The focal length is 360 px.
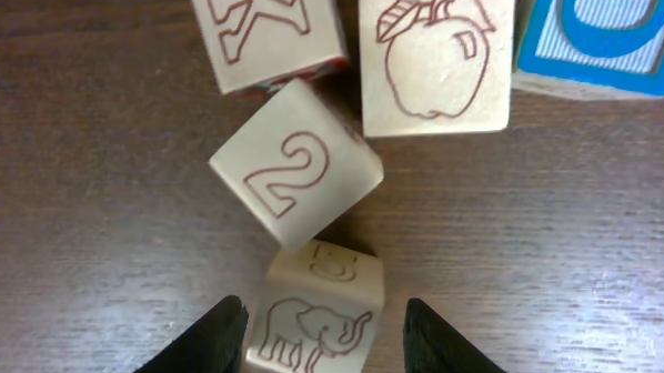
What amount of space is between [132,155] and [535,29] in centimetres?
12.1

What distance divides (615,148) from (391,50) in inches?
2.98

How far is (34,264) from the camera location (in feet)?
0.443

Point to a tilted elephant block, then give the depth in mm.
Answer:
(314, 322), 92 mm

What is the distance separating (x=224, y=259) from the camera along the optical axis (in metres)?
0.125

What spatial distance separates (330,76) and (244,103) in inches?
1.15

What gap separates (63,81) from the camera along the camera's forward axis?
0.117 metres

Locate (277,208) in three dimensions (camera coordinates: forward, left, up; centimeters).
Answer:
(8.6, 1.3, -0.5)

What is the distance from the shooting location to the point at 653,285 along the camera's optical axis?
0.364ft

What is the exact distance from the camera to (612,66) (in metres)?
0.072

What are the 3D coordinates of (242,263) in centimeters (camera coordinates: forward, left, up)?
(12.5, 3.1, -2.7)

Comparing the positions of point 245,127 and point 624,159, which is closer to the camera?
point 245,127

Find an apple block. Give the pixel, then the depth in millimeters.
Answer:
(435, 56), 75 millimeters

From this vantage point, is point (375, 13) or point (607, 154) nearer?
point (375, 13)

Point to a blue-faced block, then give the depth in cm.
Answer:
(596, 34), 7.0 cm

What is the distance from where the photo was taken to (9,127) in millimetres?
123

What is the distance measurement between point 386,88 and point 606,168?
74mm

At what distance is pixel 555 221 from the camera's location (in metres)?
0.110

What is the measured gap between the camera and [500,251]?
0.114m
